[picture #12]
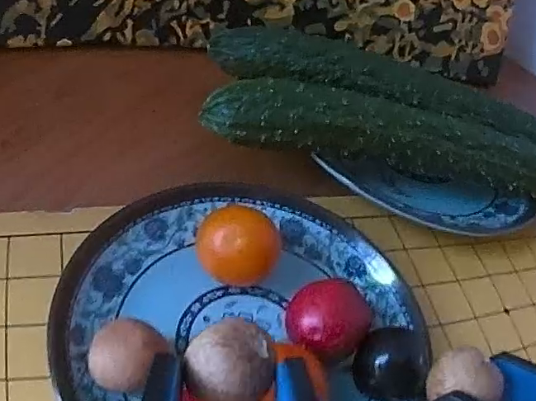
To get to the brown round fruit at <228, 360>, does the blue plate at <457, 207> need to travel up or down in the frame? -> down
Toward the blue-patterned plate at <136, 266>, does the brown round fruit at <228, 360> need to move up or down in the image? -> up
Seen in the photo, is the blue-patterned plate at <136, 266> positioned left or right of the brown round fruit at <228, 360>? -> left
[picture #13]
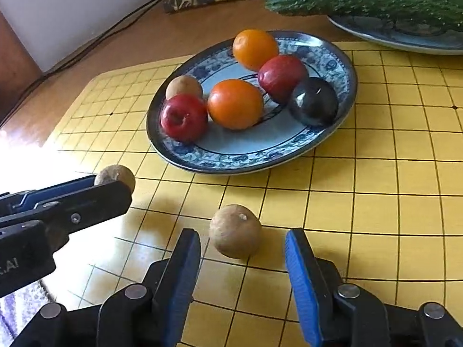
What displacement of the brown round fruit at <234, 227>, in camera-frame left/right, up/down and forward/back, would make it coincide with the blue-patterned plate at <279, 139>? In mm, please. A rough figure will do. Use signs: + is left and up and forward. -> [-25, 41, 47]
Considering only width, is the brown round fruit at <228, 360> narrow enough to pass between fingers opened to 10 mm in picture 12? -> No
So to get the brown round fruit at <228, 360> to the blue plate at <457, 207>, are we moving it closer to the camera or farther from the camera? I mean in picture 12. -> farther
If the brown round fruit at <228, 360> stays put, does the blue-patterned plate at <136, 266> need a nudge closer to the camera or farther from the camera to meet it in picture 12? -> closer
